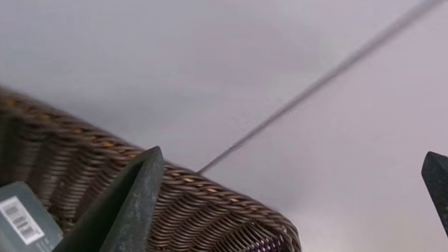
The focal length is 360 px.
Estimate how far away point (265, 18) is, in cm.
16.5
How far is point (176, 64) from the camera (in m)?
0.193
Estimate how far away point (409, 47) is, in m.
0.172
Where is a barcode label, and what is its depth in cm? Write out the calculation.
Position in the image: (11, 207)
Endpoints: (5, 200), (36, 240)
Apparent span = √((36 − 5)² + (240 − 200)²) = 51 px
Actual span ≈ 3.6 cm
Depth = focal length × actual span ÷ apparent span = 360 × 3.6 ÷ 51 = 25.4 cm
